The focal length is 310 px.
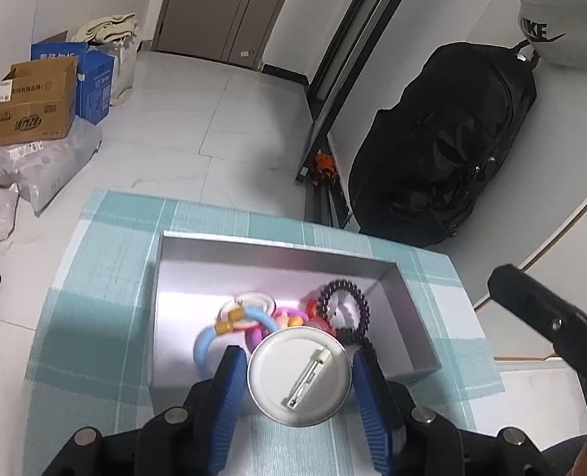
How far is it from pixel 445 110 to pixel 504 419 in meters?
0.453

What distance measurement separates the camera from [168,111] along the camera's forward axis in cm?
128.2

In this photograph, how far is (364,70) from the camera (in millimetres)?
1175

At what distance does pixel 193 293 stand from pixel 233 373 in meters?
0.139

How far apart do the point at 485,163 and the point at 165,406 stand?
522mm

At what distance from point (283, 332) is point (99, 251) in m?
0.181

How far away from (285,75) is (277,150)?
1.253m

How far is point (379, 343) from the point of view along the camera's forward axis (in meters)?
0.240

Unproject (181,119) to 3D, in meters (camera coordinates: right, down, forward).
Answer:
(-0.492, -0.544, 1.266)

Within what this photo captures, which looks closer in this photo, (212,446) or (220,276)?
(212,446)

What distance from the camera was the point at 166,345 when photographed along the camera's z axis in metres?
0.190

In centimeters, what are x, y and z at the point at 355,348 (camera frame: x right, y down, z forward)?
(4.9, 8.6, 23.3)

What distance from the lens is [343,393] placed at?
109mm

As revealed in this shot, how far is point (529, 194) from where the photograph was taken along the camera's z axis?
1.347 feet

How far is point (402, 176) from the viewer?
52.2 centimetres

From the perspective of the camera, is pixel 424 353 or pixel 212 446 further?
pixel 424 353

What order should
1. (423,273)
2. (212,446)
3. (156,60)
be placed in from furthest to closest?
(156,60) > (423,273) > (212,446)

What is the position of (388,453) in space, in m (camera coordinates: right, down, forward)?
(0.023, 0.052, 0.060)

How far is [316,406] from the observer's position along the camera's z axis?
0.106 metres

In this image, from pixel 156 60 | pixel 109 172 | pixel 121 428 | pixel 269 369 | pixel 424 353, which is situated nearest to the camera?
pixel 269 369

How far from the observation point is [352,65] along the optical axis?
865mm

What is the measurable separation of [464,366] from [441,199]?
30.5 cm

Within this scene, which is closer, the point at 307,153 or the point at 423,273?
the point at 423,273
